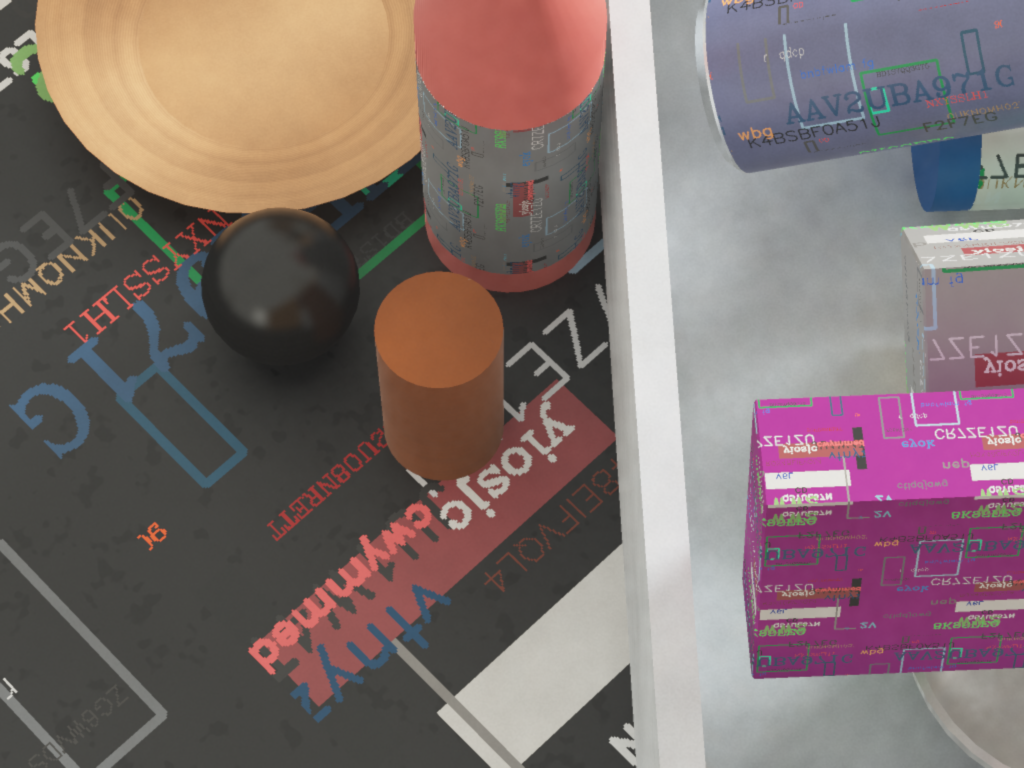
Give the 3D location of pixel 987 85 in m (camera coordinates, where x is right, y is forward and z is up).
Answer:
(0.158, 0.953, 0.099)

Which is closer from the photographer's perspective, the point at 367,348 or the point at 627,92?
the point at 627,92

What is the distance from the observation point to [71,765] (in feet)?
3.23

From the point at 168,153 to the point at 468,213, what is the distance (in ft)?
0.43

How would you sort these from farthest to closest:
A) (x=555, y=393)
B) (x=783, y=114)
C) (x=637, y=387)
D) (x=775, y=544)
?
(x=555, y=393), (x=783, y=114), (x=637, y=387), (x=775, y=544)

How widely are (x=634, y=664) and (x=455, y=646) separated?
0.07 metres

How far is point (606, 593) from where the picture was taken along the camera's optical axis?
3.319 feet

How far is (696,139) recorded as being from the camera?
108.3 cm

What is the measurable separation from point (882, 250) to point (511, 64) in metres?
0.20

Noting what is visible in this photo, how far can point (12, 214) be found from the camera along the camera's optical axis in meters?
1.07

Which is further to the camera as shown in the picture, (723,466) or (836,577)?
(723,466)

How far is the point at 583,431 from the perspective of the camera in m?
1.04

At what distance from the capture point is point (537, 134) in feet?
3.13

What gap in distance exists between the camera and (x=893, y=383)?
104.2 cm

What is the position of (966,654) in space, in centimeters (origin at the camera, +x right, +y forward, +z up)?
(14.2, 89.5, -8.4)

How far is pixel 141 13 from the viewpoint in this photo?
110.4 centimetres

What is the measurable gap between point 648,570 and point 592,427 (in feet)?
0.51
